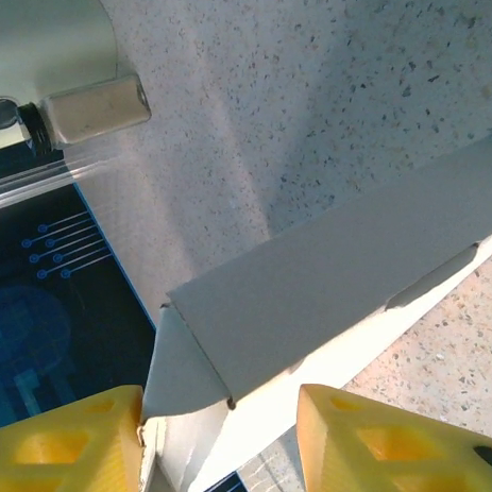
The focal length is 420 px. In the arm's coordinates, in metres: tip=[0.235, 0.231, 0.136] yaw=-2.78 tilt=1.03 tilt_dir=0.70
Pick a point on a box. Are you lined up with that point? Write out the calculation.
Box: at (305, 308)
Spot straight below the gripper: (222, 406)
Offset right in the image ≈ -0.004 m
Offset up in the image ≈ 0.013 m
Image right, in the arm's axes = (cos(yaw), sin(yaw)) = (cos(-2.78), sin(-2.78)) = (-0.935, -0.354)
Image up, in the arm's axes = (-sin(yaw), cos(yaw)) = (0.354, -0.935)
Move = offset right × image right + offset up × image up = -0.004 × (-0.935, -0.354) + 0.013 × (0.354, -0.935) = (0.008, -0.011) m
New position = tip + move = (0.235, 0.231) + (0.008, -0.011) = (0.243, 0.220) m
Length of the move = √(0.008² + (-0.011)²) = 0.014 m
Lined up (within 0.02 m)? 0.014 < 0.02, so yes
